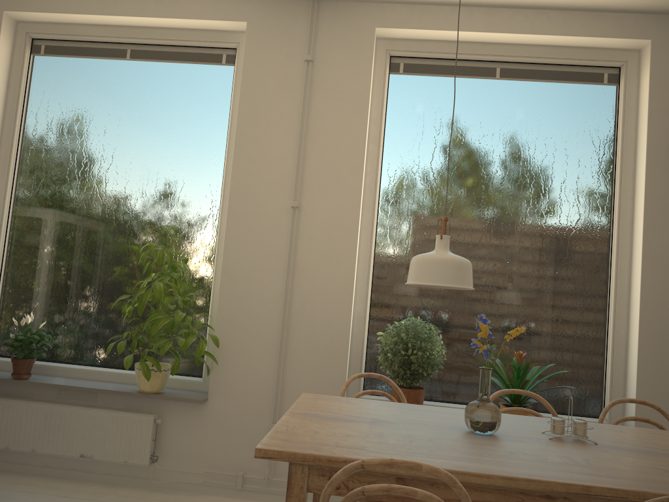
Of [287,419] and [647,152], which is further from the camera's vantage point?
[647,152]

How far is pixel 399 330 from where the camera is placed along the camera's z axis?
311cm

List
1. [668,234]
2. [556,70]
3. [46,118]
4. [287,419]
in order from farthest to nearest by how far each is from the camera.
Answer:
[46,118] → [556,70] → [668,234] → [287,419]

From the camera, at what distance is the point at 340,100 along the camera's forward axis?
3.38 m

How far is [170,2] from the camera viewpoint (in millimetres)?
3529

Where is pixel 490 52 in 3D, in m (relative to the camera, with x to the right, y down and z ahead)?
(0.93, -1.16, 3.48)

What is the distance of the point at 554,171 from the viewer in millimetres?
3416

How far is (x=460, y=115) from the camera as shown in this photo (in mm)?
3492

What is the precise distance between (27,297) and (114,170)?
3.14 feet

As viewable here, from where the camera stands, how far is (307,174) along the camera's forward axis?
3.36 m

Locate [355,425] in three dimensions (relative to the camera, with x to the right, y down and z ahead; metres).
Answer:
(0.07, 0.57, 1.85)

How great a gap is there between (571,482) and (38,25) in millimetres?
3949

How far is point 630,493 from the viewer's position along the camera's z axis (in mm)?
1406

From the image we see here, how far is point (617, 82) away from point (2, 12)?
3.78 metres

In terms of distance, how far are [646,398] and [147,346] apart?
2845 millimetres

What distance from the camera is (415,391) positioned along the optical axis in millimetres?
3090

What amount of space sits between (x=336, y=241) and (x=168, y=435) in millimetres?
1454

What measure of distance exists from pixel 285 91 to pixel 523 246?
1.66 meters

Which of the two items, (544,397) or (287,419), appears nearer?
(287,419)

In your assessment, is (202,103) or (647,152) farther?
(202,103)

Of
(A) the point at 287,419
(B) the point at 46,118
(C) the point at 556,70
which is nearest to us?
(A) the point at 287,419

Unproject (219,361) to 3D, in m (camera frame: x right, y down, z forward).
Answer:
(-0.65, 0.66, 3.30)

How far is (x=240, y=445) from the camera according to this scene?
3.25 metres
